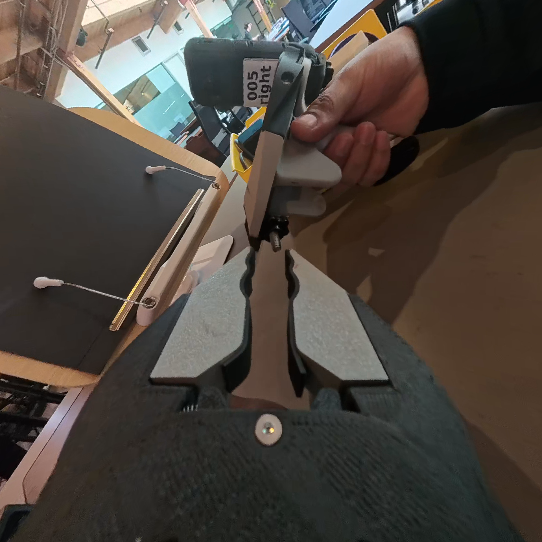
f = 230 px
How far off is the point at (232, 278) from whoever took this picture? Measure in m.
Approximately 0.102 m.
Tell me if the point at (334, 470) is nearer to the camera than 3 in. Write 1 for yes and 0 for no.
1
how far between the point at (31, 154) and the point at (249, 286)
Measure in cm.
32.9 cm or so.
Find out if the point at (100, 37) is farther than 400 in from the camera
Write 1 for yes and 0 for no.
0
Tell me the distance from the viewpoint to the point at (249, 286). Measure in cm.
The camera is 11.5 cm from the point at (249, 286).
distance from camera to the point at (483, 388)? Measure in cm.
About 11.9 cm.
